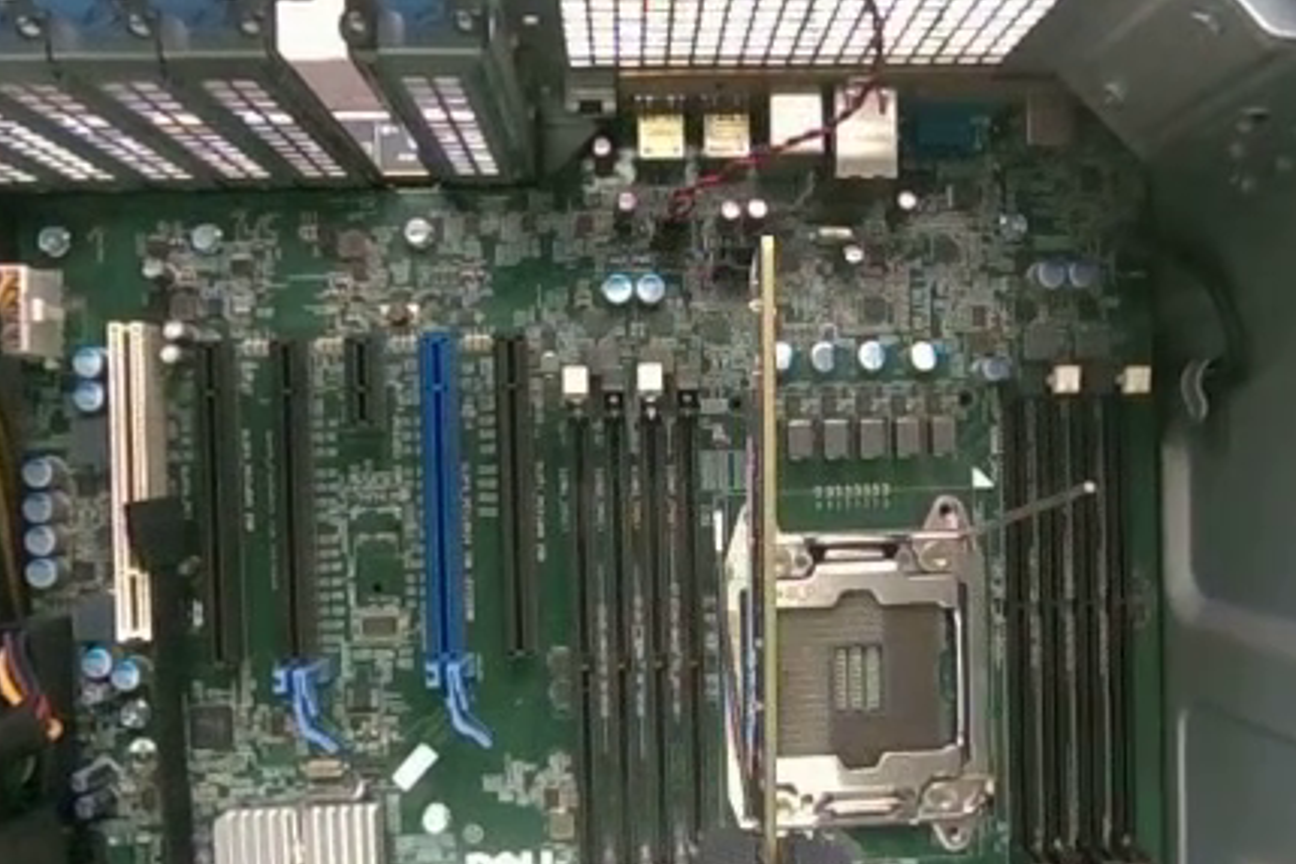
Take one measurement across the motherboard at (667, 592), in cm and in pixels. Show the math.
True size ≈ 30.5 cm
Opposite edges: (83, 657), (1155, 539)
Size in the image = √((1155 − 83)² + (657 − 539)²) = 1078 px
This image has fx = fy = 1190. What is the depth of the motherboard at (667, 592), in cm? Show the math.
Distance = focal length × true size ÷ size in the image = 1190 × 30.5 ÷ 1078 = 33.7 cm
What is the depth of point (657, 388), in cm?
32.0
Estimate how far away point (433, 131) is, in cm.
28.2
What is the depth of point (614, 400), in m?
0.329
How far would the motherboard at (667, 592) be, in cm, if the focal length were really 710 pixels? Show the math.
Distance = focal length × true size ÷ size in the image = 710 × 30.5 ÷ 1078 = 20.1 cm
